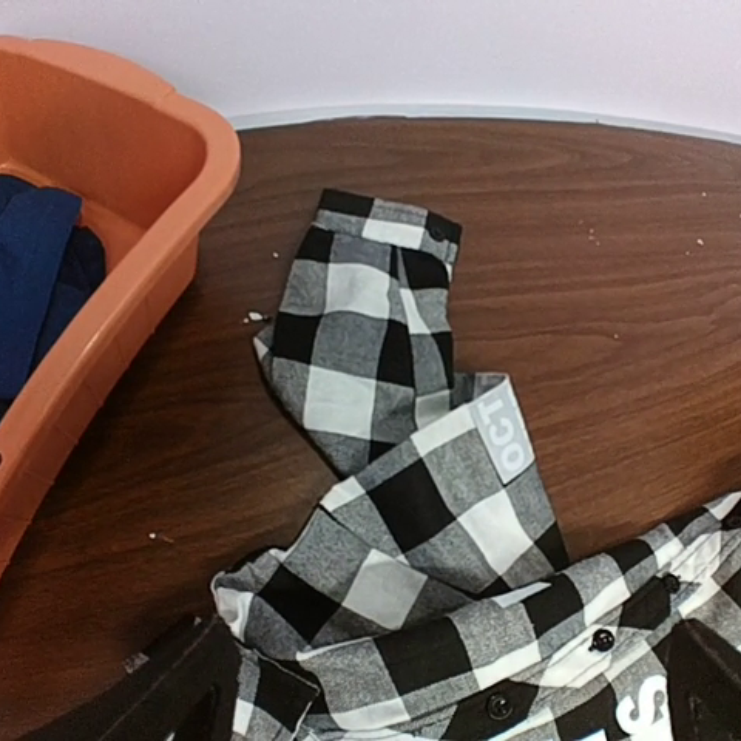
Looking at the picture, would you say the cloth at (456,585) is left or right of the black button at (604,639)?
left

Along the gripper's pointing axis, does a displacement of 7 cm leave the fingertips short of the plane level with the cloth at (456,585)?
yes

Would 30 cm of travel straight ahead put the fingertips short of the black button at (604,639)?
no

